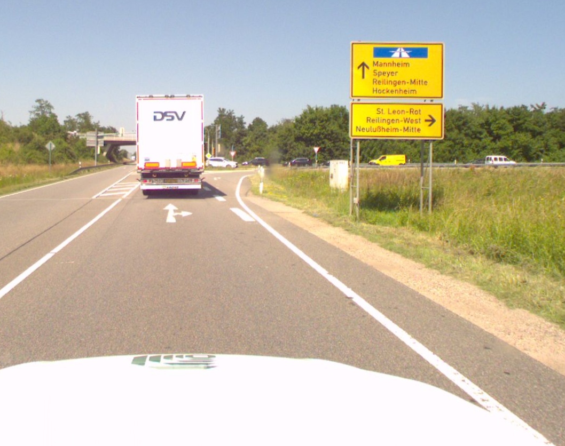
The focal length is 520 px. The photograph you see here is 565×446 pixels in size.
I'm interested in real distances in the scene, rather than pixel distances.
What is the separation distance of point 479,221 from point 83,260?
7483 millimetres

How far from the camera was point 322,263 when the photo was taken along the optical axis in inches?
309

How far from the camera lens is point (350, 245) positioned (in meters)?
10.4

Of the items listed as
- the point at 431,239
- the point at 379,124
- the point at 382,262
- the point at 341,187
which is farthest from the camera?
the point at 341,187

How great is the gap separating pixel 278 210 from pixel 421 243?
5.46m

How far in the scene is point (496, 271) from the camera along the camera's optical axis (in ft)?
26.5

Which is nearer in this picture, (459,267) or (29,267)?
(29,267)

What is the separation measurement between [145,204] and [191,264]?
10.2 meters

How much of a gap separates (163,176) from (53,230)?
10461 millimetres

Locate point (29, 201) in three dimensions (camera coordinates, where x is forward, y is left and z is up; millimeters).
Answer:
(18051, 9532, 714)

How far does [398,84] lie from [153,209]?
24.7 feet

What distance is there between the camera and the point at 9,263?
719 centimetres

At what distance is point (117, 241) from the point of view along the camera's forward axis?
938cm

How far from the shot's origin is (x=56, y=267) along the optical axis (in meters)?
6.93

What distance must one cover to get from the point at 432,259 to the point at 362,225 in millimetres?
3699

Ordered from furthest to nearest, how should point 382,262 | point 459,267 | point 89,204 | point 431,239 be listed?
point 89,204 > point 431,239 > point 382,262 > point 459,267

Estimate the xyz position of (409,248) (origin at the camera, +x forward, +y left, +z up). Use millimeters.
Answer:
(9553, -2011, -372)

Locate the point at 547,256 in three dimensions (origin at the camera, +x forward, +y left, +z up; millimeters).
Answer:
(8734, -3704, -418)

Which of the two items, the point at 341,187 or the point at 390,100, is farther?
the point at 341,187

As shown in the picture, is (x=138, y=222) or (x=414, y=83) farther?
(x=414, y=83)

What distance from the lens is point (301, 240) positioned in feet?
32.3

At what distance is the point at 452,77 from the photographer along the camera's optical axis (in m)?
13.4

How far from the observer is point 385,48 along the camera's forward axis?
43.6 ft
